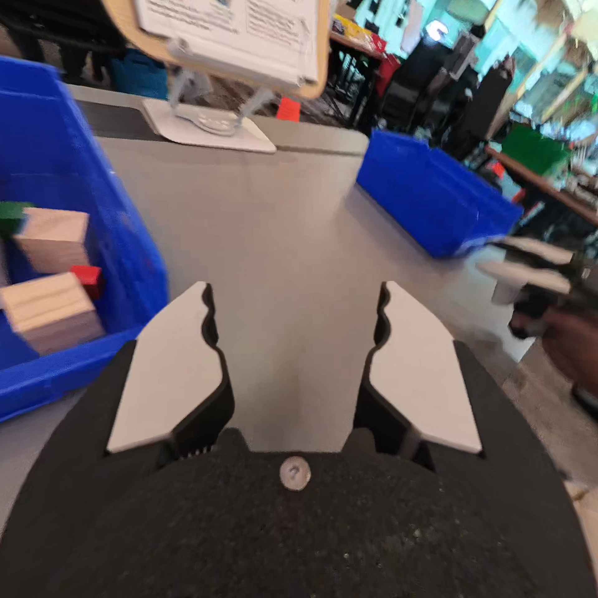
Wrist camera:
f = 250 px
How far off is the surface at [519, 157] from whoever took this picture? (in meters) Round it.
Roughly 1.37 meters.
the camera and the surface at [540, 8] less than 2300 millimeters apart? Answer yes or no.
No.
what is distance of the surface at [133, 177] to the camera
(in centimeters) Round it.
I'd say 34 centimeters.
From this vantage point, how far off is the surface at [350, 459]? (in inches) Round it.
Somewhere near 2 inches.
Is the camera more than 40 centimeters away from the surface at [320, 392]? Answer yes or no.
No.
